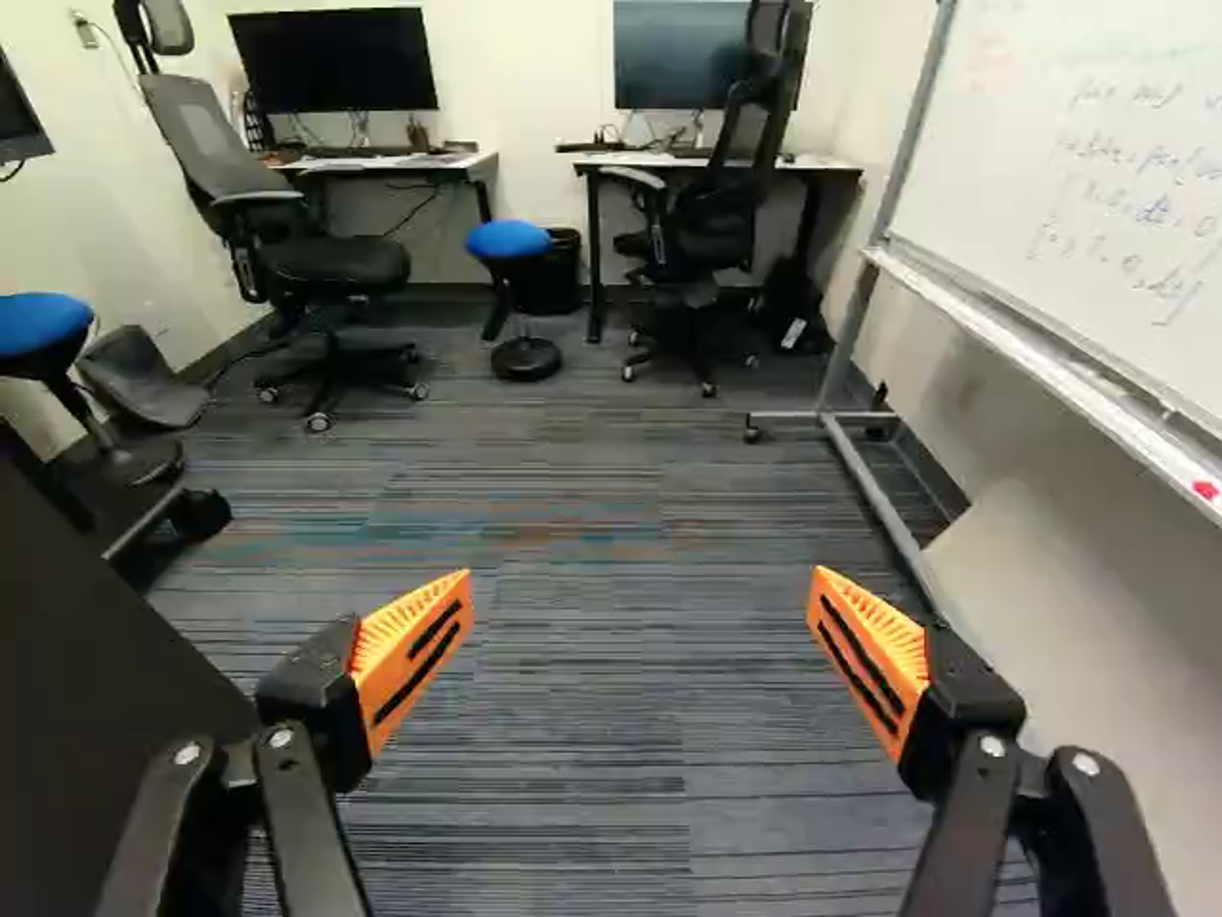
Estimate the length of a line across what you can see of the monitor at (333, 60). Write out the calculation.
Physical span: about 79.8 cm
Endpoints: (244, 63), (429, 58)
Span in the image = sqrt((429 - 244)^2 + (63 - 58)^2) = 185 px
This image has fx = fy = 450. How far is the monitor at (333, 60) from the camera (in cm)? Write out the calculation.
Distance = focal length * physical span / span in the image = 450 * 79.8 / 185 = 194.1 cm
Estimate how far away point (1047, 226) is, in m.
0.77
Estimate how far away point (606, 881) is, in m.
0.76
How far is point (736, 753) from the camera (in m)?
0.92
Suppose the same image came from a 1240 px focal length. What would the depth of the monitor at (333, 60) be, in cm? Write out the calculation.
Distance = focal length * physical span / span in the image = 1240 * 79.8 / 185 = 534.9 cm
